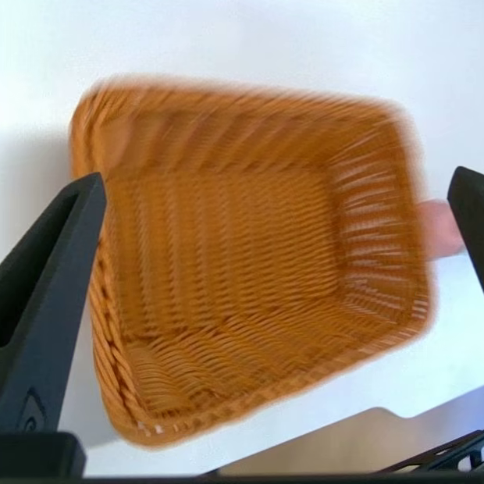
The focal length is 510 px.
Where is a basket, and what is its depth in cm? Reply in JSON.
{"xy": [247, 250], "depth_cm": 42.1}
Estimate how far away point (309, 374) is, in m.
0.34
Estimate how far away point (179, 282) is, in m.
0.38
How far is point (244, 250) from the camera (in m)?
0.42
